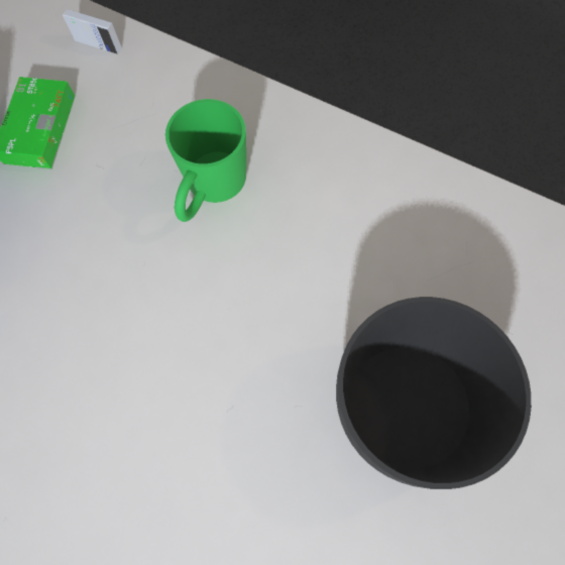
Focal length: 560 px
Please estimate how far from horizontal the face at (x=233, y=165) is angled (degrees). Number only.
86
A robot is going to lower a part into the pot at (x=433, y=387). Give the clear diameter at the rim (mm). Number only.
130
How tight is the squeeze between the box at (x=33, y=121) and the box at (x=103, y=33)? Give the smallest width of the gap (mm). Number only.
68
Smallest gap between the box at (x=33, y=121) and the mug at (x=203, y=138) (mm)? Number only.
139
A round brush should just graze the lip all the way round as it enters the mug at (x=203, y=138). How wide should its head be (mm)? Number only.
67
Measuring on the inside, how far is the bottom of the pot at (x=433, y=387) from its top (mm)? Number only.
94
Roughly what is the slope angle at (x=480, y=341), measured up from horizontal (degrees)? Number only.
86
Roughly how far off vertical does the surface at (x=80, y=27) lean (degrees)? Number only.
0
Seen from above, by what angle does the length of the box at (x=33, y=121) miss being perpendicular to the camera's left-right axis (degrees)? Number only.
11
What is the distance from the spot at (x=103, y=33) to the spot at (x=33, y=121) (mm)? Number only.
126
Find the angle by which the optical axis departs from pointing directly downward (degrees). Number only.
20
